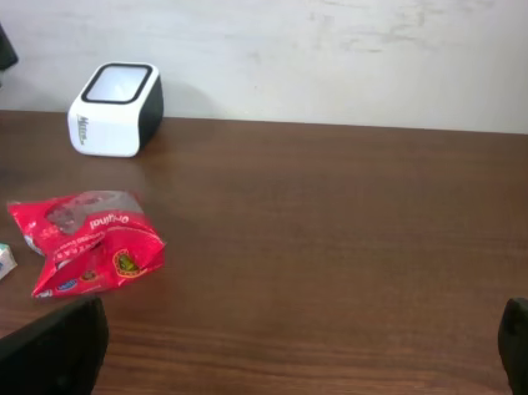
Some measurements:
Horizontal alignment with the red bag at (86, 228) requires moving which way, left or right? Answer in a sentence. Horizontally, the red bag at (86, 228) is offset from the gripper to the left.
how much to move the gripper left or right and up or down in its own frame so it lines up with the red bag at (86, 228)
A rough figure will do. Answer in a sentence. The in-plane displacement from the gripper axis to the red bag at (86, 228) amounts to 0.16 metres left and 0.10 metres down.
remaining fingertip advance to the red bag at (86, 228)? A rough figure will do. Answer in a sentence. The remaining forward travel before the fingers are even with the red bag at (86, 228) is 0.19 metres.
